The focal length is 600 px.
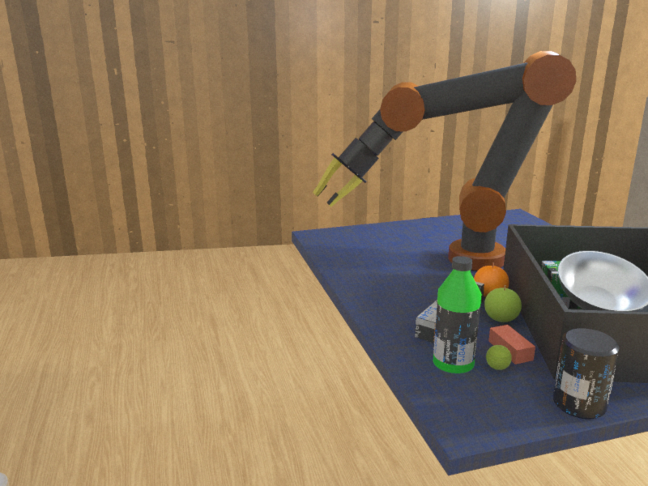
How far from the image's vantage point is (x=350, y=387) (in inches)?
92.04

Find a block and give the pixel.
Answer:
(513, 343)

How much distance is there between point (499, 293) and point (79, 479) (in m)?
1.49

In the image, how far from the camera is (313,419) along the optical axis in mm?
2153

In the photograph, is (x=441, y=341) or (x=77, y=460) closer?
(x=441, y=341)

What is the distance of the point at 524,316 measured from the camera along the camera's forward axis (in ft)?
3.71

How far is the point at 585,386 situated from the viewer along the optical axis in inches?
32.79

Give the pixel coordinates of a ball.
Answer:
(498, 357)

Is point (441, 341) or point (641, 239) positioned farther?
point (641, 239)

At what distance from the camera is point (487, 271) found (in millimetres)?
1192

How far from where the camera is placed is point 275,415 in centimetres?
217.5

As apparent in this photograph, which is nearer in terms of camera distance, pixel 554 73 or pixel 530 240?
pixel 554 73

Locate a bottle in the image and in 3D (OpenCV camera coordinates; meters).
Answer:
(457, 319), at (0.207, 0.119, 0.929)

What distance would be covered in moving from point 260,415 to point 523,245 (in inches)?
52.81

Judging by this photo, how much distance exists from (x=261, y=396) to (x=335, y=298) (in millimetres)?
1182

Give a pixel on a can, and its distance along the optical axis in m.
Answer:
[585, 373], 0.826 m

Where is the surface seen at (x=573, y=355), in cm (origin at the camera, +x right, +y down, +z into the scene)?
(34.6, 15.6, 83.1)

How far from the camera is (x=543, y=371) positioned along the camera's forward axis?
0.97m

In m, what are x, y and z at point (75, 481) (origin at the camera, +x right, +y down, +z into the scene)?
(-0.777, 0.747, 1.873)

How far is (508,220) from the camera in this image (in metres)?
1.67

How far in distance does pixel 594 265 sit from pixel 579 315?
26.5cm
